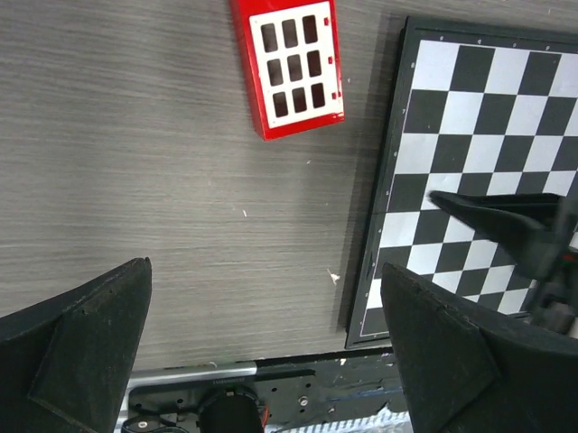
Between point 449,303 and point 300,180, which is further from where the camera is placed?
point 300,180

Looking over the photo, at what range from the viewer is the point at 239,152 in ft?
1.031

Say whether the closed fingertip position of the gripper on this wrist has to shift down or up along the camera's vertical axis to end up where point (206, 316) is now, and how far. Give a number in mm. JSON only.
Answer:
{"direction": "down", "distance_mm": 77}

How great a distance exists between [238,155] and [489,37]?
22.2cm

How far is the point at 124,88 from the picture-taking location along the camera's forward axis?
10.57 inches

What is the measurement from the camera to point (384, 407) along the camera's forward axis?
1.668 feet

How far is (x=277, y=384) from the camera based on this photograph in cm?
42.6

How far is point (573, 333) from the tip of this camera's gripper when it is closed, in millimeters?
145

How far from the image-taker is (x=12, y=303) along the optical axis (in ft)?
1.004

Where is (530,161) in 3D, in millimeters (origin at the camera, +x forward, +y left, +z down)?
(385, -233, -53)

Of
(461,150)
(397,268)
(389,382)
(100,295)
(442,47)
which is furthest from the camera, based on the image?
(389,382)

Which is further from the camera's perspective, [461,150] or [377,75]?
[461,150]

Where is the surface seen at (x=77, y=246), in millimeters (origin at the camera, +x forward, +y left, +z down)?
(304, 170, 24)

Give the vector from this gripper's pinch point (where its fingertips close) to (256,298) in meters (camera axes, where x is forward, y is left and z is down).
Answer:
(0.230, 0.023, 0.061)

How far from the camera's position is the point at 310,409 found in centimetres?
46.2

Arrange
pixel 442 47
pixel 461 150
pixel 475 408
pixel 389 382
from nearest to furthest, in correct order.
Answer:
pixel 475 408 < pixel 442 47 < pixel 461 150 < pixel 389 382

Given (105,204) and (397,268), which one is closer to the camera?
(397,268)

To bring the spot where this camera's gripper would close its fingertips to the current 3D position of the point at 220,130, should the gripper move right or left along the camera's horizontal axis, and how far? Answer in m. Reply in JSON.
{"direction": "left", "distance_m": 0.044}

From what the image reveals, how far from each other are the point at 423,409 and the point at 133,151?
0.845ft

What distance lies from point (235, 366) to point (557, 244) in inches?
12.73

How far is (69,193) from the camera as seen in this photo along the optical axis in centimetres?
28.6

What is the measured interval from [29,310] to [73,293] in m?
0.012

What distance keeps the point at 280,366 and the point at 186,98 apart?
29.7 centimetres

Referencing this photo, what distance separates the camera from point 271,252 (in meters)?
0.362

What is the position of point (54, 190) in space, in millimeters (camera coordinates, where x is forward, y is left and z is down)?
(282, 175, -19)

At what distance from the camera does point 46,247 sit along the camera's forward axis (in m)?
0.297

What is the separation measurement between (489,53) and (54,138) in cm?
34.2
